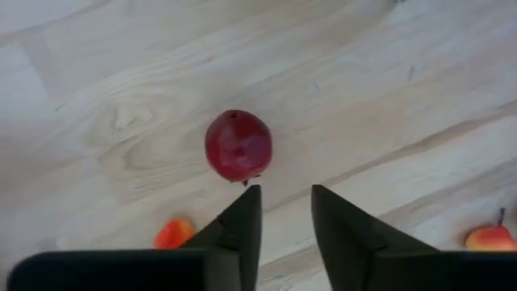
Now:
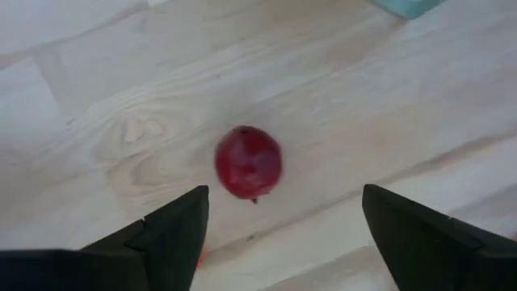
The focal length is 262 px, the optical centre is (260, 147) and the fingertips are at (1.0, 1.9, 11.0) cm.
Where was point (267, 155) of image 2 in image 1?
[257, 139]
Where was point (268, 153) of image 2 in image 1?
[258, 137]
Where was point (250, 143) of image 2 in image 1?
[240, 127]
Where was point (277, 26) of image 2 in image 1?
[266, 9]
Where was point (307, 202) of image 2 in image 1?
[298, 184]
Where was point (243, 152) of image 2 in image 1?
[233, 136]
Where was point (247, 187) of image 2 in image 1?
[237, 170]
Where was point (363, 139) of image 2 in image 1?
[353, 122]
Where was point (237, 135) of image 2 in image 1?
[226, 119]
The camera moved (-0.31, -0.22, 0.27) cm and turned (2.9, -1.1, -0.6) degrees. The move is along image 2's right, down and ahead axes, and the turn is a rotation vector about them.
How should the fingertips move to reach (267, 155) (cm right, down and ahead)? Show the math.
In image 1: (257, 139)
Lens distortion: small
With the camera's turn undone = (257, 139) rotated by (-2.9, 1.1, 0.6) degrees = (262, 152)
Disparity in x = 262 - 267 = -5 px, too small to triangulate
Estimated depth: about 16.5 cm
Right of the camera = (x - centre x) * depth / focal length = (267 - 260) * 16.5 / 262 = 0.4 cm
Down from the camera = (y - centre y) * depth / focal length = (155 - 147) * 16.5 / 262 = 0.5 cm
From the fingertips = (right, down, depth) - fingertips = (0.4, 0.5, 16.5) - (1.0, 1.9, 11.0) = (-0.6, -1.4, 5.5) cm
Between the fingers? no
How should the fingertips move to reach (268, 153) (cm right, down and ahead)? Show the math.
In image 1: (258, 137)
Lens distortion: small
With the camera's turn undone = (258, 137) rotated by (-2.9, 1.1, 0.6) degrees = (263, 150)
Disparity in x = 263 - 268 = -5 px, too small to triangulate
Estimated depth: about 16.6 cm
Right of the camera = (x - centre x) * depth / focal length = (268 - 260) * 16.6 / 262 = 0.5 cm
Down from the camera = (y - centre y) * depth / focal length = (153 - 147) * 16.6 / 262 = 0.4 cm
From the fingertips = (right, down, depth) - fingertips = (0.5, 0.4, 16.6) - (1.0, 1.9, 11.0) = (-0.5, -1.5, 5.6) cm
Between the fingers? no
